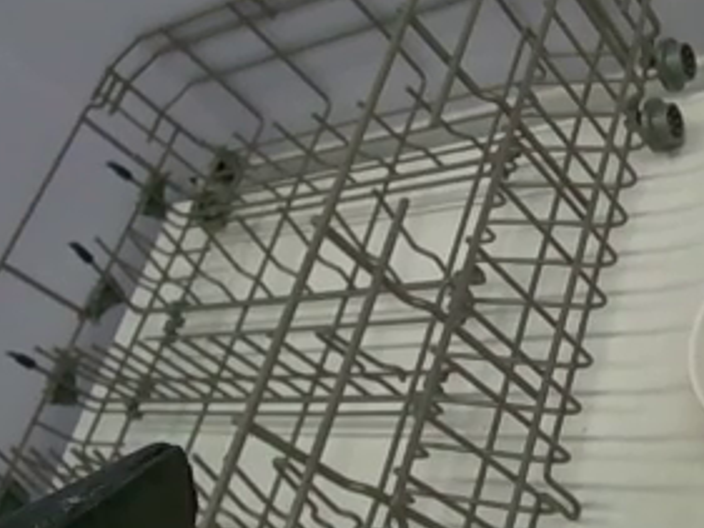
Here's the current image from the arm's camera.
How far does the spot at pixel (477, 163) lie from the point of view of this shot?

The spot at pixel (477, 163) is at a depth of 73.4 cm.

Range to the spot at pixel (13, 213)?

The spot at pixel (13, 213) is at a depth of 95.5 cm.

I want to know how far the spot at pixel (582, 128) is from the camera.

Looking through the camera, the spot at pixel (582, 128) is about 67.7 cm away.

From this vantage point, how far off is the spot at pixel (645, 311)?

The z-distance from the camera to the spot at pixel (645, 311) is 57.9 cm.

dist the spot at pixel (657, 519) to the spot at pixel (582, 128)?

The distance separating the spot at pixel (657, 519) and the spot at pixel (582, 128) is roughly 28.9 cm.

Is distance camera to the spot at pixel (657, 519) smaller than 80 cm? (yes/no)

Yes.

